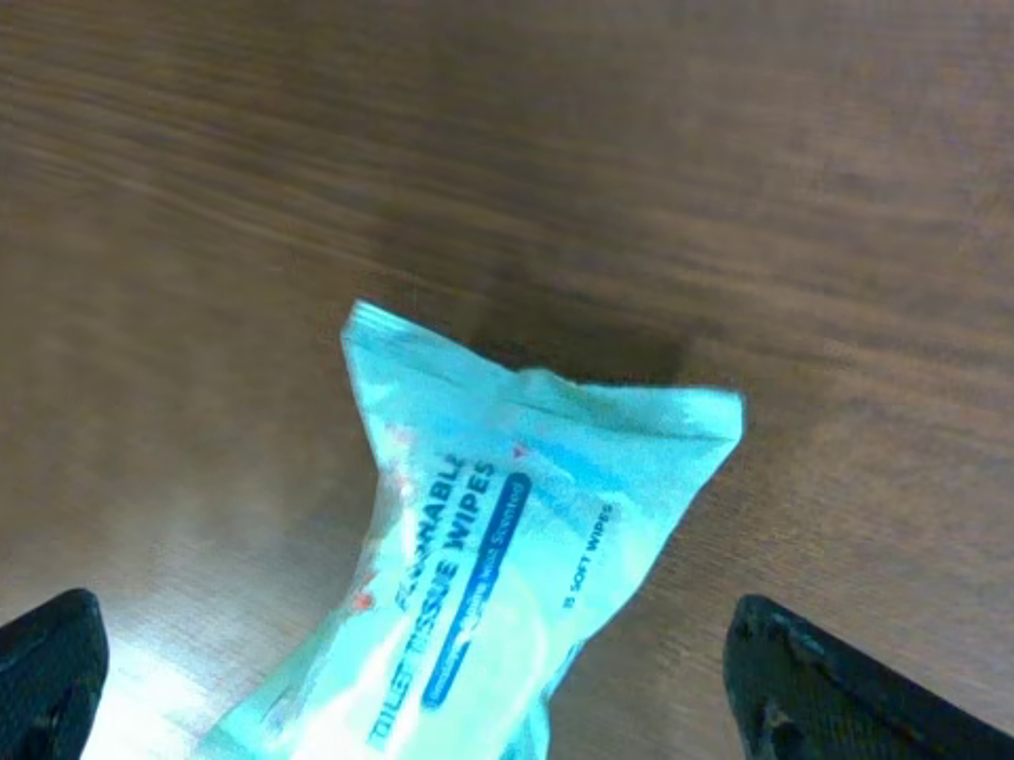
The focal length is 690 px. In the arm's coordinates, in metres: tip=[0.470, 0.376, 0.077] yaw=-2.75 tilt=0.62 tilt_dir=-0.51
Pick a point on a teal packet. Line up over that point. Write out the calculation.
Teal packet: pixel (548, 471)
Going straight down, the gripper lands at: (497, 568)
Gap right in the picture: about 0.009 m
Gap up in the picture: about 0.019 m
Picture right, in the arm's axes = (cos(yaw), sin(yaw)) = (cos(-2.75), sin(-2.75)) = (-0.924, -0.382)
Picture up, in the arm's axes = (-sin(yaw), cos(yaw)) = (0.382, -0.924)
Move = gap right * picture right + gap up * picture up = 0.009 * (-0.924, -0.382) + 0.019 * (0.382, -0.924) = (-0.001, -0.021) m
Goal = tip + move = (0.470, 0.376) + (-0.001, -0.021) = (0.469, 0.355) m
Distance to move = sqrt((-0.001)^2 + (-0.021)^2) = 0.021 m
Lined up to begin with (within 0.02 m)? 0.021 >= 0.02, so no
